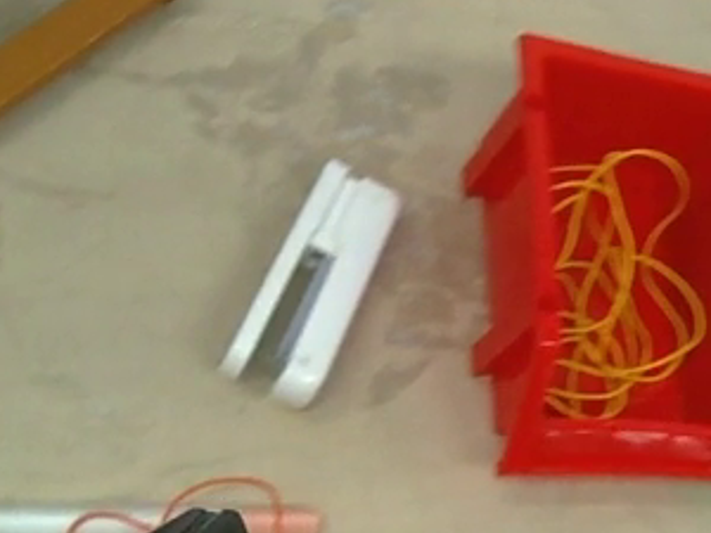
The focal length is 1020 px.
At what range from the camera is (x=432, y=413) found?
17.30 inches

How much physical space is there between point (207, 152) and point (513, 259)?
0.14m

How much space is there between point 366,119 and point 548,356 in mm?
164

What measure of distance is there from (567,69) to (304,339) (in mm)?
161

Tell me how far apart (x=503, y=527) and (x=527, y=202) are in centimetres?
13.9

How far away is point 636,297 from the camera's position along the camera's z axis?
1.592 feet

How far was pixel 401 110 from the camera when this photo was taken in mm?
499

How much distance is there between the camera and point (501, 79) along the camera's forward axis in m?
0.52

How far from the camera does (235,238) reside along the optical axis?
0.45m

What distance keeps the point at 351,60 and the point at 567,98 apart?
11.0cm

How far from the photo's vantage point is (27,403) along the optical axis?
400 mm

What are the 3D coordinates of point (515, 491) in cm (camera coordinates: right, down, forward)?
(7.0, 9.8, 43.5)

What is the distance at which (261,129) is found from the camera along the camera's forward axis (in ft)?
1.56

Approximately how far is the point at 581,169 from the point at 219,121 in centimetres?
16.5

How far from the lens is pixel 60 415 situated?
0.40 metres

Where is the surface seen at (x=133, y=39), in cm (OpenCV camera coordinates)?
(-9.3, -9.8, 47.6)

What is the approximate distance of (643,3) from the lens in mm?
574

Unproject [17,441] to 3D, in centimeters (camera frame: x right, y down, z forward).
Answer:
(-12.1, 6.5, 39.4)
